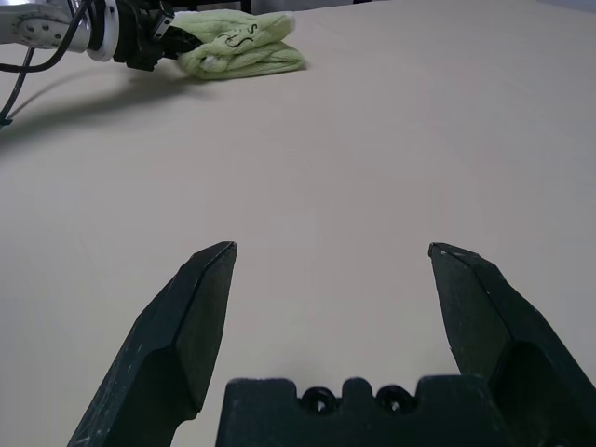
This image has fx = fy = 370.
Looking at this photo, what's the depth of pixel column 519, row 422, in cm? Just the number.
8.0
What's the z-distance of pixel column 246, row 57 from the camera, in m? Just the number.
0.482
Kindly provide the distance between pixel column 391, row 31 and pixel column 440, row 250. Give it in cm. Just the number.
68.1
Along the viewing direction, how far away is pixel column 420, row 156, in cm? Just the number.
35.0
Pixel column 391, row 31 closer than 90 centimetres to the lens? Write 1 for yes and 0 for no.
1
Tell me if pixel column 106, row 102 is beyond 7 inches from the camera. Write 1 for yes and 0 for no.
1
